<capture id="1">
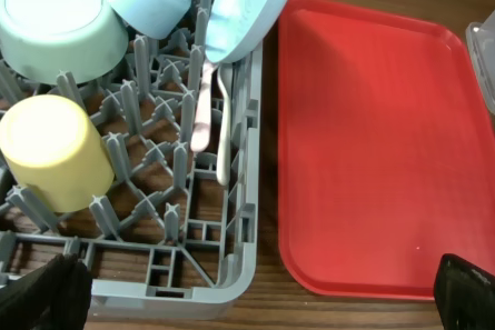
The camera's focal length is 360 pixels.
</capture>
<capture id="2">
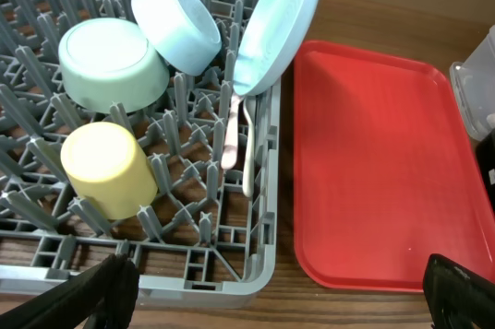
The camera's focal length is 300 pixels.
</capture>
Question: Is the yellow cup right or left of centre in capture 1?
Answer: left

